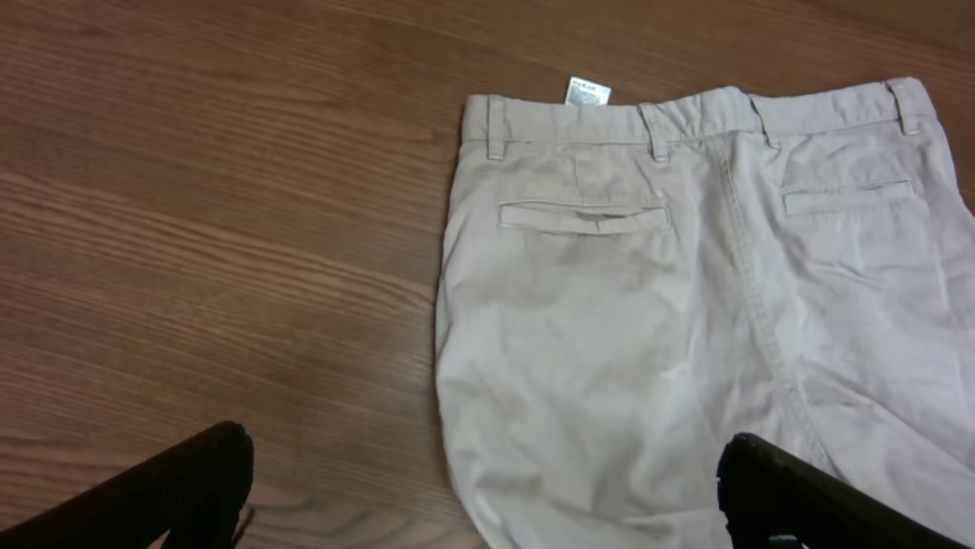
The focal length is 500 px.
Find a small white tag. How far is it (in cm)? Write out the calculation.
Position in the image: (587, 93)
Edges: (569, 89), (607, 99)
Apparent size = sqrt((607 - 569)^2 + (99 - 89)^2) = 39 px
True size ≈ 3.5 cm
Distance = focal length * true size / apparent size = 500 * 3.5 / 39 = 44.9 cm
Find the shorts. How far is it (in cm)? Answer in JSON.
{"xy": [709, 275], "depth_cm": 41.7}
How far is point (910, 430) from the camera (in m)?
0.42
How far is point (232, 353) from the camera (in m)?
0.35
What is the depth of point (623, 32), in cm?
44.8
